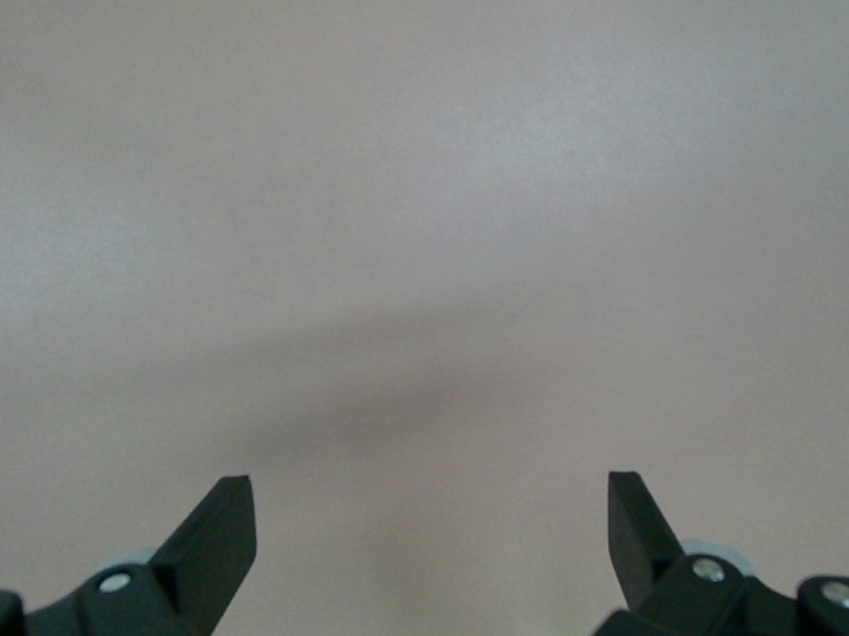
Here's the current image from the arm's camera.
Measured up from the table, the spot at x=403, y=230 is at 0.0 cm.
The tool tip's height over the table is 47.4 cm.
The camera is 63.2 cm above the table.
